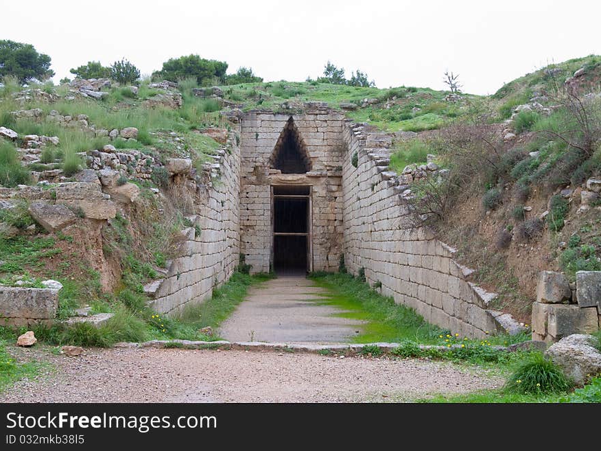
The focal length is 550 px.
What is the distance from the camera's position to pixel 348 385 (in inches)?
214

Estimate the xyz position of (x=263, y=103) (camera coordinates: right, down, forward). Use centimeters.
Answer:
(-144, -476, 2170)

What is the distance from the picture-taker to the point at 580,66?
1480 centimetres

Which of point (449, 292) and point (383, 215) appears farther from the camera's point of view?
point (383, 215)

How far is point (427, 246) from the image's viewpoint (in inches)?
415

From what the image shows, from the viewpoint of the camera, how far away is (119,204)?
354 inches

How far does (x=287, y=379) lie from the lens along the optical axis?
5.64 metres

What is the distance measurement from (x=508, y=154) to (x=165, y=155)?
22.7 feet

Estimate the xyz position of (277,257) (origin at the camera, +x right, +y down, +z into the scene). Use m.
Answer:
(-1.06, 1.48, 25.47)

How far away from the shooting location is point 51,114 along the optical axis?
40.3 feet

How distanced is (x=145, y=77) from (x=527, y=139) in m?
16.6

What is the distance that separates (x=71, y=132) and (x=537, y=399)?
967cm

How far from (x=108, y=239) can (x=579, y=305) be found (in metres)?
6.43

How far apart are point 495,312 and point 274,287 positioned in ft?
34.5

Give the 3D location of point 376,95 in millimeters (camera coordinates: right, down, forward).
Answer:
(3171, -5451, 23156)

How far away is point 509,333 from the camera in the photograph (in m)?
7.05

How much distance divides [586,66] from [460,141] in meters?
5.87

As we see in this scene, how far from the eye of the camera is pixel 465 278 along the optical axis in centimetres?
864

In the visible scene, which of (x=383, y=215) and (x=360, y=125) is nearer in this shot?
(x=383, y=215)
